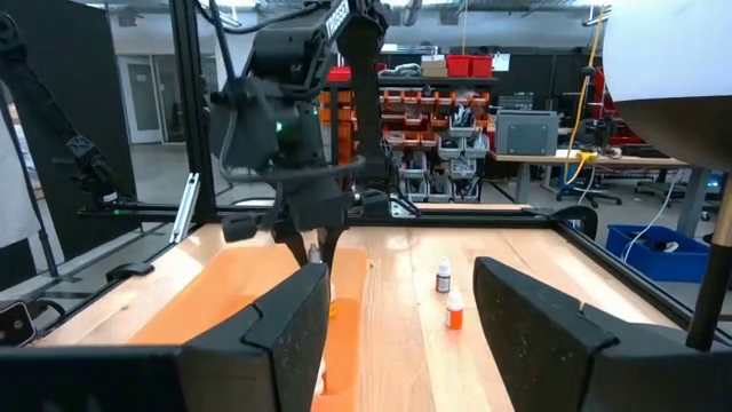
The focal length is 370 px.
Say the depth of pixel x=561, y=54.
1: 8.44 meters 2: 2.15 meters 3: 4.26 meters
3
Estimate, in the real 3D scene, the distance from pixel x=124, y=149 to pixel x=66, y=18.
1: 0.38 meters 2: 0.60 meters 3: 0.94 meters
3
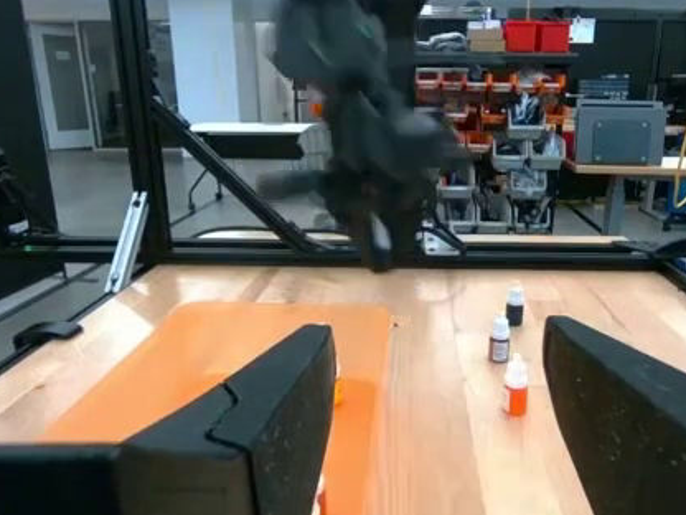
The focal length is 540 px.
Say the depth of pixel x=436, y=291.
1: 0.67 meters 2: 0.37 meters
1
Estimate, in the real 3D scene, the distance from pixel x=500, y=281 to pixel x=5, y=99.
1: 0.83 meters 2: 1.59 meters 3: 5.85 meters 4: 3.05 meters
4
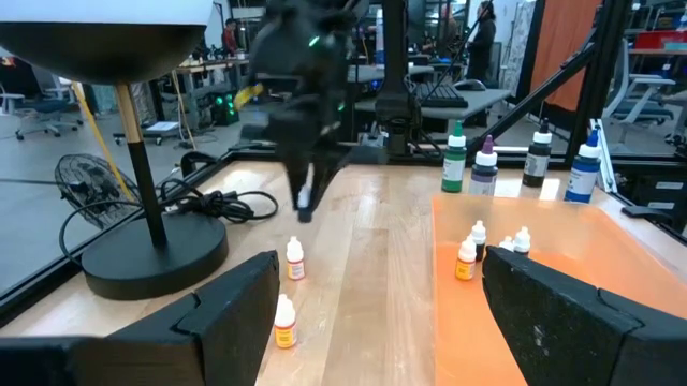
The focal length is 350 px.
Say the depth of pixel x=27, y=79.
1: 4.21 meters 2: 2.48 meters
1
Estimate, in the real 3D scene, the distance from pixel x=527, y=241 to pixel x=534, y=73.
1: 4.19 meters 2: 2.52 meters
1
